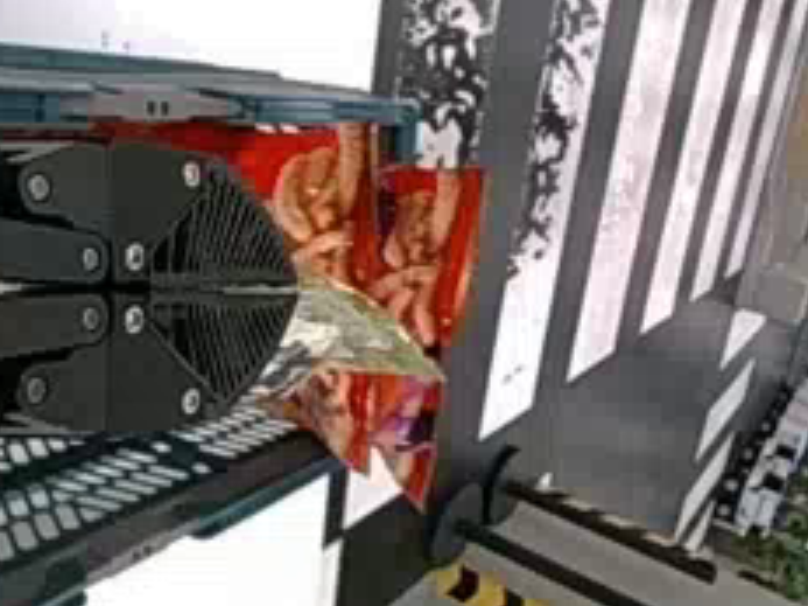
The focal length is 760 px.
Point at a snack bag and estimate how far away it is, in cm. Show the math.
Location: (431, 201)
Opposite edges: (416, 339), (434, 172)
Size in the image = √((434 − 416)² + (339 − 172)²) = 168 px
Physical size ≈ 7.9 cm
Distance = focal length × physical size ÷ size in the image = 760 × 7.9 ÷ 168 = 35.7 cm
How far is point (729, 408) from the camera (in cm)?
785.0
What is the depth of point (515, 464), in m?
3.09
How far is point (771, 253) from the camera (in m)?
6.65
